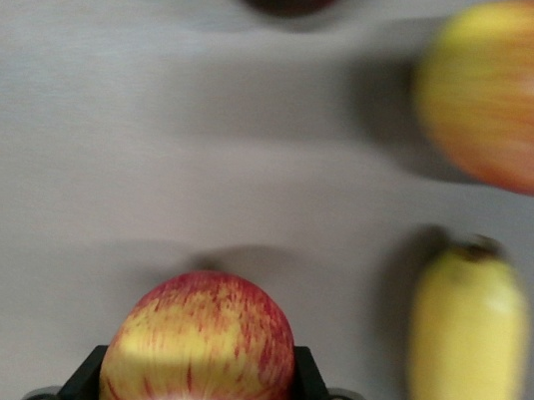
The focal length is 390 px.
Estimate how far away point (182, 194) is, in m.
0.180
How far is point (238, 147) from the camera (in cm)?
17.1
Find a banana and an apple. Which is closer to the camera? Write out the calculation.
Banana: pixel (469, 327), depth ~ 15.5 cm
Apple: pixel (197, 368), depth ~ 11.6 cm
Depths: 11.6 < 15.5
Answer: apple
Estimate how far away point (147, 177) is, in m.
0.178
